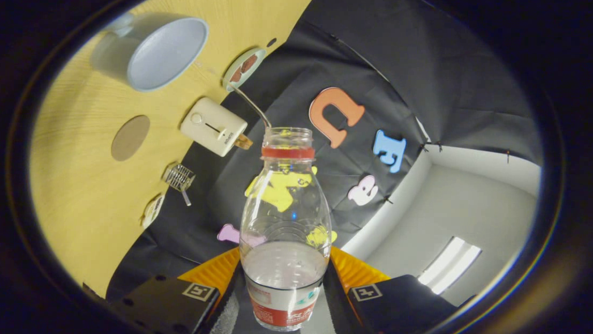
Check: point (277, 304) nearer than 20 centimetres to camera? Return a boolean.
true

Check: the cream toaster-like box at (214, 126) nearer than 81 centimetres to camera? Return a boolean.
true

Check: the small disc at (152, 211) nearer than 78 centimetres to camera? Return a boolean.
true

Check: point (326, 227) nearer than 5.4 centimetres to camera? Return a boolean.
false

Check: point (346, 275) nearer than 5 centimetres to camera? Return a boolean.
false

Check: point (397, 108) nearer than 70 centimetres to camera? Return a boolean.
false

